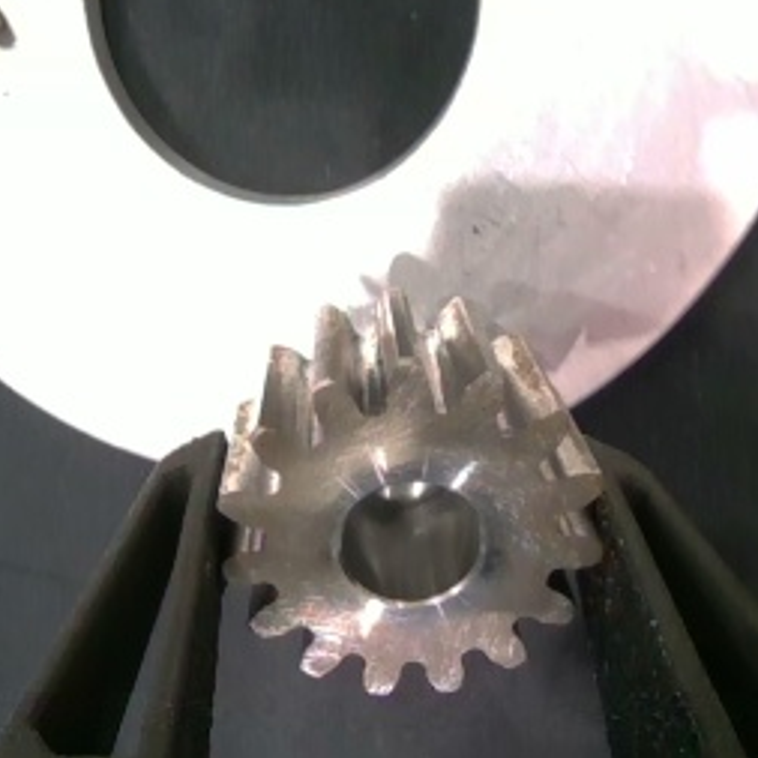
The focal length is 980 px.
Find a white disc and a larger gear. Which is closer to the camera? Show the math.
White disc: pixel (118, 280), depth ~ 14.1 cm
Larger gear: pixel (411, 480), depth ~ 10.6 cm
Depths: 10.6 < 14.1
Closer to the camera: larger gear
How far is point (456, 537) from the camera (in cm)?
11.1
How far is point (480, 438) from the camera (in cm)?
10.3
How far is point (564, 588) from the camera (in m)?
0.12
